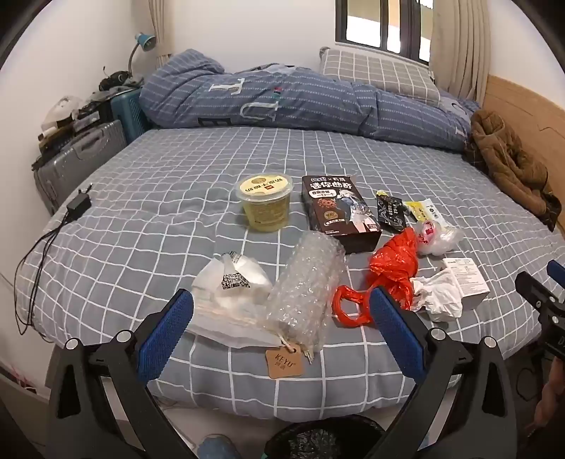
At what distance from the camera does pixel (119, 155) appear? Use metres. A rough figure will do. 0.65 metres
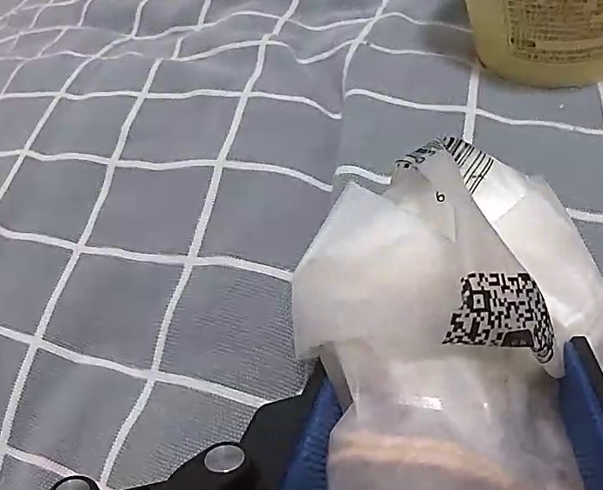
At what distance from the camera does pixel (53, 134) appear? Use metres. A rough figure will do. 0.22 metres
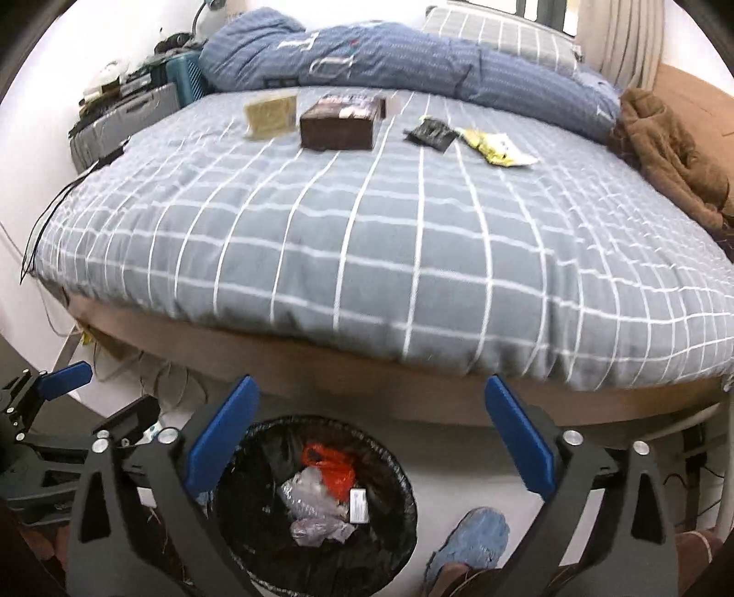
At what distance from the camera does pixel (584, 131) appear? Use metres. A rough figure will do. 0.67 metres
